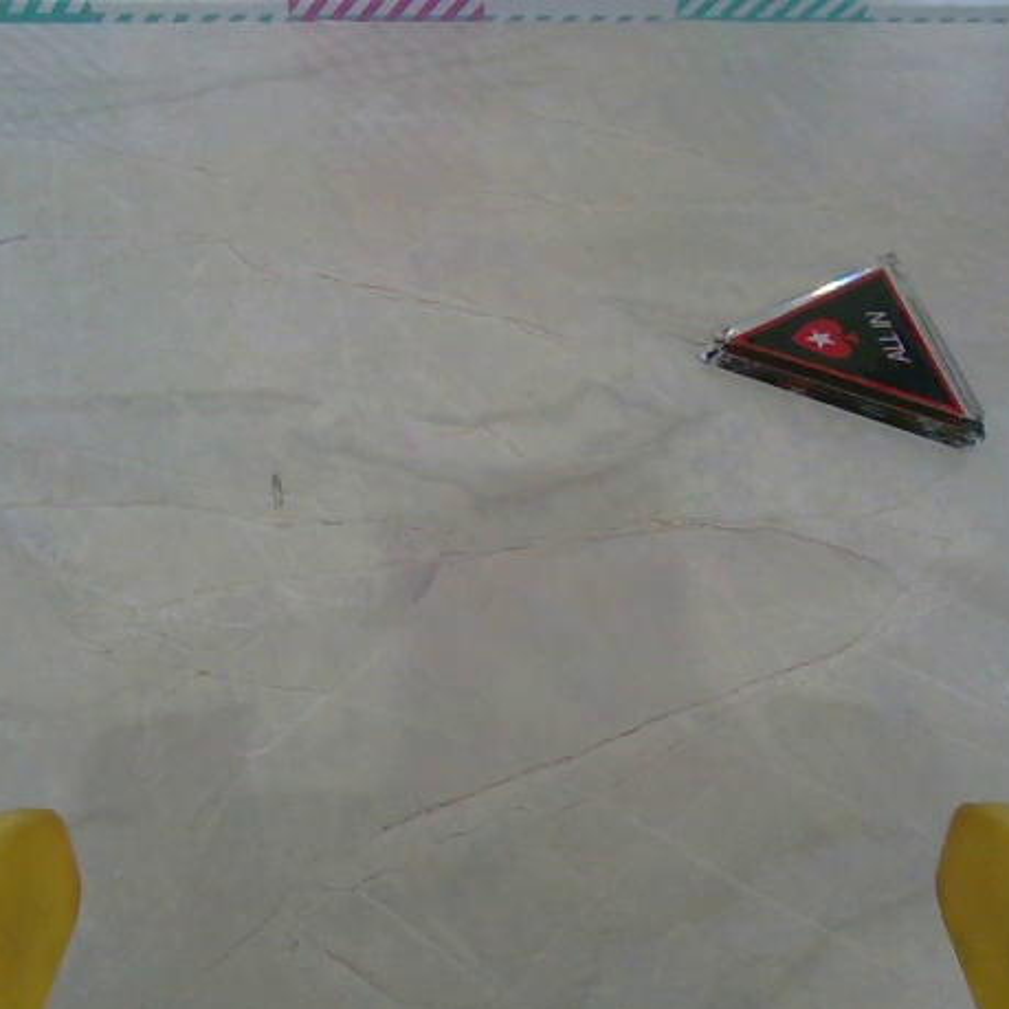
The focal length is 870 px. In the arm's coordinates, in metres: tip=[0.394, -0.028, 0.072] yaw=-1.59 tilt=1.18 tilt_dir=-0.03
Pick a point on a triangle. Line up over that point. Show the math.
Triangle: at (858, 352)
Going straight down, the gripper lands at: (490, 988)
Offset right in the picture ~ 0.092 m
Offset up in the picture ~ 0.144 m
Picture right, in the arm's axes = (cos(yaw), sin(yaw)) = (cos(-1.59), sin(-1.59)) = (-0.019, -1.000)
Picture up, in the arm's axes = (-sin(yaw), cos(yaw)) = (1.000, -0.019)
Move = offset right * picture right + offset up * picture up = 0.092 * (-0.019, -1.000) + 0.144 * (1.000, -0.019) = (0.142, -0.095) m
New position = tip + move = (0.394, -0.028) + (0.142, -0.095) = (0.536, -0.123) m
Length of the move = sqrt(0.142**2 + (-0.095)**2) = 0.171 m
Lined up before the move (within 0.02 m)? 0.171 >= 0.02, so no
